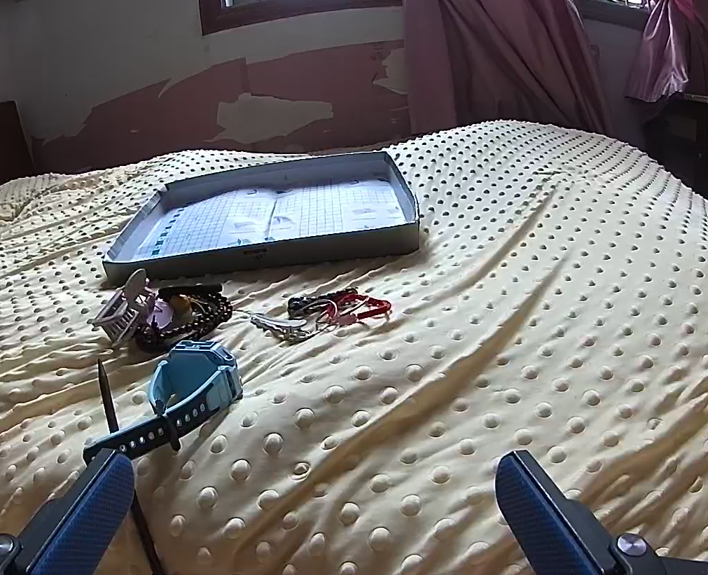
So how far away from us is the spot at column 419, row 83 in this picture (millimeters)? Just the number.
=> 1152
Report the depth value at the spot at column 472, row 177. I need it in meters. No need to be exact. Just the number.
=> 0.56
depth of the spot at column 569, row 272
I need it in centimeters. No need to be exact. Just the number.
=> 32
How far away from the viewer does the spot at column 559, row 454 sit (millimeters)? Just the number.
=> 190
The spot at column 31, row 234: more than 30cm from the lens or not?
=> yes
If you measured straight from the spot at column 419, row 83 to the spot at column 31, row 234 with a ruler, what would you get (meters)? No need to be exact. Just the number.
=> 1.06
